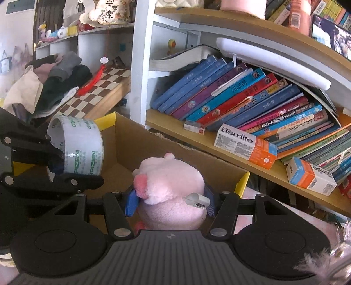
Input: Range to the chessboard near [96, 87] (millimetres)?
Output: The depth is 416 millimetres.
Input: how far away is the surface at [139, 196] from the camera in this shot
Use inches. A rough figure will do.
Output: The surface at [139, 196] sits about 4 inches away.
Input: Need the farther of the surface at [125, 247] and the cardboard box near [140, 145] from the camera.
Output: That would be the cardboard box near [140, 145].
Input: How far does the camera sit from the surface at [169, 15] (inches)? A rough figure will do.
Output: About 11 inches from the camera.
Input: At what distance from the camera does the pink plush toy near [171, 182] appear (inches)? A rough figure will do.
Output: It's roughly 5 inches from the lens.
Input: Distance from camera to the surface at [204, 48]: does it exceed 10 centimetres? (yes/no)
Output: Yes
